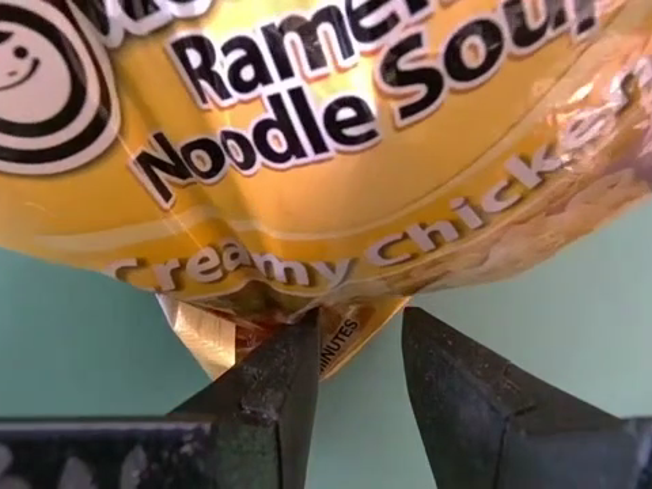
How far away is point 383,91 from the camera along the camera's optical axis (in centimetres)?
4.5

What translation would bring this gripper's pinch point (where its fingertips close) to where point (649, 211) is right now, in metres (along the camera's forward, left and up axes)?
(0.033, -0.096, 0.031)

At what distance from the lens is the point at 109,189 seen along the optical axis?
52 mm

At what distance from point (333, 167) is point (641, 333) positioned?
139mm

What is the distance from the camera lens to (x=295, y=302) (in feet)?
0.252

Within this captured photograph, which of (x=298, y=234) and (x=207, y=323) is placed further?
(x=207, y=323)

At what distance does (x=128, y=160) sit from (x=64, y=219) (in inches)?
0.48

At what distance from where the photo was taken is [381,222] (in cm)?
5.8

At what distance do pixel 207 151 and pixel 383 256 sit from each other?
0.028m

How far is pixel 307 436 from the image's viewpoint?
8.6 centimetres

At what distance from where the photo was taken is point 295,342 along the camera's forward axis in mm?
83

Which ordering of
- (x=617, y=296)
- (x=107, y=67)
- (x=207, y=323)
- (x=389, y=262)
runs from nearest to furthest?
(x=107, y=67) → (x=389, y=262) → (x=207, y=323) → (x=617, y=296)

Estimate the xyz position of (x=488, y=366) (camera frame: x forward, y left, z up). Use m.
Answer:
(0.073, -0.027, -0.020)

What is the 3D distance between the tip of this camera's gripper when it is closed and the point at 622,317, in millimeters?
89

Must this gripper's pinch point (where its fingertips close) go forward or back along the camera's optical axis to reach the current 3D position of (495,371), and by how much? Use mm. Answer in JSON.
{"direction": "back", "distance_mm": 38}

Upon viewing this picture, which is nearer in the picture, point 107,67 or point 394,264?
point 107,67

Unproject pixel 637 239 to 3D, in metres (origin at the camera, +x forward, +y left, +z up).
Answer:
(0.141, -0.099, 0.002)

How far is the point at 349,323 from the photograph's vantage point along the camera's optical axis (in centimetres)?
9.9

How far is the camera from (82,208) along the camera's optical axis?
5.3 cm

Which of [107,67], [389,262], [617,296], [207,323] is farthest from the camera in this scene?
[617,296]

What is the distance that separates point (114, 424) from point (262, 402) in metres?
0.029

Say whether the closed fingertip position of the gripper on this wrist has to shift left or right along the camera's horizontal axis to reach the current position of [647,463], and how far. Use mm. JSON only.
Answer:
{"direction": "right", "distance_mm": 18}

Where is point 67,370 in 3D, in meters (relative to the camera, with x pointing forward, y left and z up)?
(0.105, 0.063, -0.031)

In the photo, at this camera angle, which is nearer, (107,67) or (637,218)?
(107,67)

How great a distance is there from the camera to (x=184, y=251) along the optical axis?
0.062 m

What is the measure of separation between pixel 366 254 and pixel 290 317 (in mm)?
32

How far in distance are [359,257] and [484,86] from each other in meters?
0.028
